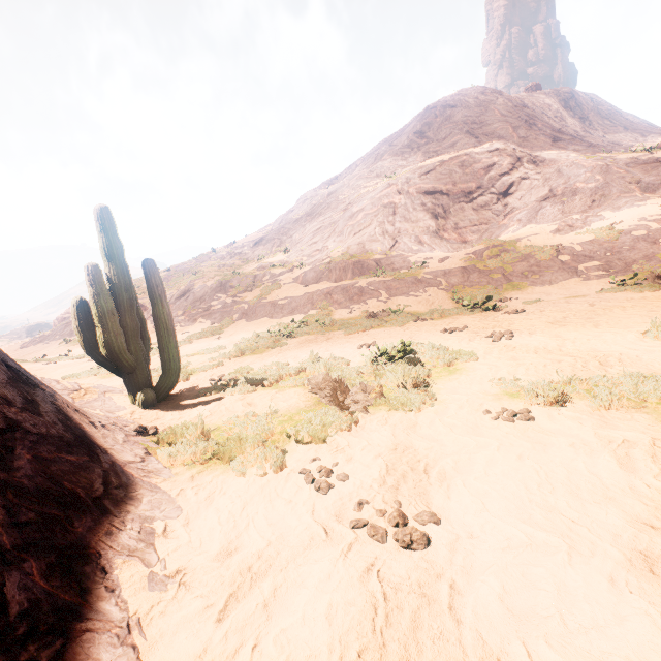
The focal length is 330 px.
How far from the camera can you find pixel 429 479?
3.04 metres

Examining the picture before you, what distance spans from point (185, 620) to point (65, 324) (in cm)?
3937

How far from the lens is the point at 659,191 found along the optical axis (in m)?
17.5

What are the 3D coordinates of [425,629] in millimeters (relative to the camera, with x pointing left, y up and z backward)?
(-497, -1573, -1738)

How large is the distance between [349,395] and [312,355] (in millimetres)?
3712

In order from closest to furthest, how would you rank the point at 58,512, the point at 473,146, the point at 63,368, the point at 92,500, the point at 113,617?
the point at 113,617 < the point at 58,512 < the point at 92,500 < the point at 63,368 < the point at 473,146

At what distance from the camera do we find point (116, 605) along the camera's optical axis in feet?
6.77

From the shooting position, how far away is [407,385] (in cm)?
538

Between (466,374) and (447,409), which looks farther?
(466,374)

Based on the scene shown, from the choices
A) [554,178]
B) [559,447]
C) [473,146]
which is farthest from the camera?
[473,146]

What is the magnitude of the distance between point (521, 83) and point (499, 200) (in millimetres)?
72051

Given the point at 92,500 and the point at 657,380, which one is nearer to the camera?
the point at 92,500

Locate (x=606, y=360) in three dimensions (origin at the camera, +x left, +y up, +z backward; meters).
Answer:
(-4.63, -0.51, -5.54)

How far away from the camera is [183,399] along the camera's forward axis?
6902 millimetres

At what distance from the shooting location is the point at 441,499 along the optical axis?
2.72 metres

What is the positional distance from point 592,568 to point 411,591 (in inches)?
44.6

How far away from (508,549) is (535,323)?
27.1 feet

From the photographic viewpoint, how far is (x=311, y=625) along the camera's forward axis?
1.92 m

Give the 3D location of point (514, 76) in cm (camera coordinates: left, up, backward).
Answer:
(-4002, 5505, -7175)

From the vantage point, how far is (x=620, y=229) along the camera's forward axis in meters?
14.9

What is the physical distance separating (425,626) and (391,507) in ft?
3.04

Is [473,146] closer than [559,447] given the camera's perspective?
No

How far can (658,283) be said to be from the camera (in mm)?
11078
